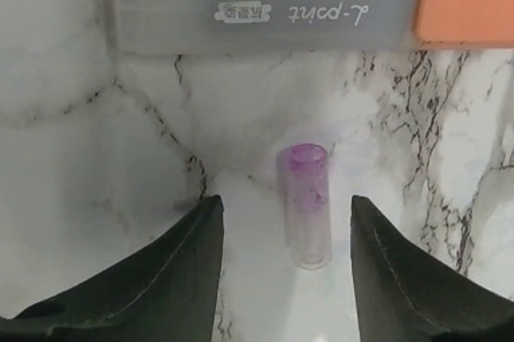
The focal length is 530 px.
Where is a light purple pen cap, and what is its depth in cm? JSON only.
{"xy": [305, 181], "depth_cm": 16.1}
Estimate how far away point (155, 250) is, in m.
0.102
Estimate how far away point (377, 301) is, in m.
0.090
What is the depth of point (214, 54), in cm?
13.6
